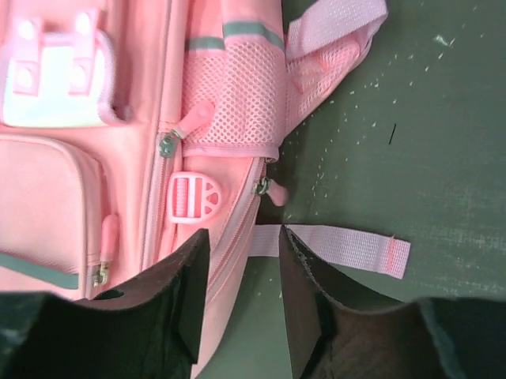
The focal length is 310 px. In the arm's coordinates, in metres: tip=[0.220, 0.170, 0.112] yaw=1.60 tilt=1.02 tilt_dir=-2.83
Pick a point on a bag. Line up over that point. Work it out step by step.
Bag: at (139, 142)
Spot straight below the gripper: (301, 228)
Offset right in the picture ≈ -0.081 m
Offset up in the picture ≈ 0.056 m
Picture right, in the arm's axes = (cos(yaw), sin(yaw)) = (cos(1.60), sin(1.60)) = (-0.029, 1.000)
Picture up, in the arm's axes = (-sin(yaw), cos(yaw)) = (-1.000, -0.029)
Move = offset right * picture right + offset up * picture up = -0.081 * (-0.029, 1.000) + 0.056 * (-1.000, -0.029) = (-0.054, -0.083) m
Target = tip + move = (0.220, 0.170) + (-0.054, -0.083) = (0.166, 0.087) m
Length of the move = sqrt((-0.054)^2 + (-0.083)^2) = 0.099 m
Lined up before moving (within 0.02 m)? 0.099 >= 0.02, so no
